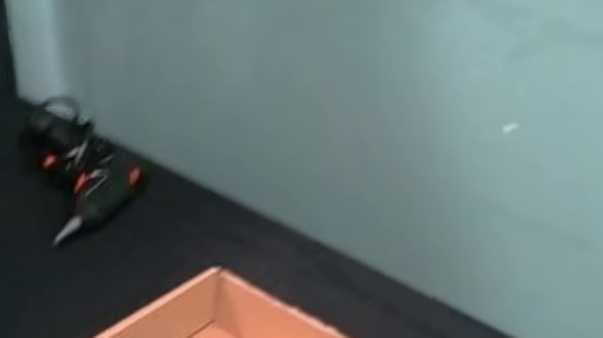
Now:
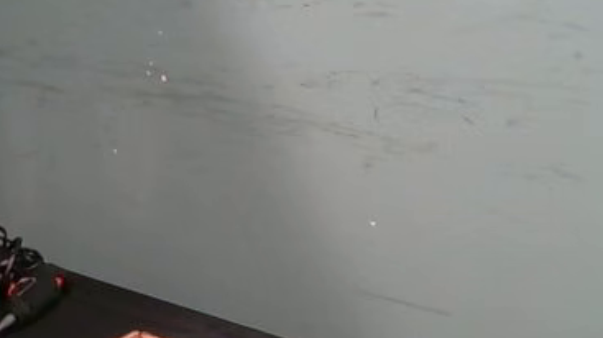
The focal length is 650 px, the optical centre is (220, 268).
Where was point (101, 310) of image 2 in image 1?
[179, 214]
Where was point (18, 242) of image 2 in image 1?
[90, 126]
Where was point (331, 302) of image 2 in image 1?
[441, 211]
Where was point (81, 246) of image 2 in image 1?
[166, 111]
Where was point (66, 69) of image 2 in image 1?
out of view
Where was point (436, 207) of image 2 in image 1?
[597, 118]
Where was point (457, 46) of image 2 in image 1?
out of view
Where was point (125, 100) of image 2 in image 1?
out of view
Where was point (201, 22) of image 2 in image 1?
out of view
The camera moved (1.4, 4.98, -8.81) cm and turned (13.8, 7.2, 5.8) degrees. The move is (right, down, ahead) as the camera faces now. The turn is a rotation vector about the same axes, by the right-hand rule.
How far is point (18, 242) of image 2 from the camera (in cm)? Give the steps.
Same point in image 1: (90, 126)
Lens distortion: small
With the camera's turn undone = (90, 126) rotated by (-13.8, -7.2, -5.8) degrees = (0, 301)
Disparity in y = 301 - 242 = 59 px
Pixels from centre = 301 - 268 = 33 px
Depth = (focal length * move down - pixels from centre * move ahead) / disparity = (650 * 4.98 - 33 * (-8.81)) / 59 = (3237 - (-290.73)) / 59 = 3527.73 / 59 = 59.8 cm
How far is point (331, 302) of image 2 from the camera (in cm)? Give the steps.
Same point in image 1: (441, 211)
Lens distortion: small
With the camera's turn undone = (441, 211) rotated by (-13.8, -7.2, -5.8) degrees = (355, 350)
Disparity in y = 350 - 302 = 48 px
Pixels from centre = 350 - 268 = 82 px
Depth = (focal length * move down - pixels from centre * move ahead) / disparity = (650 * 4.98 - 82 * (-8.81)) / 48 = (3237 - (-722.42)) / 48 = 3959.42 / 48 = 82.5 cm
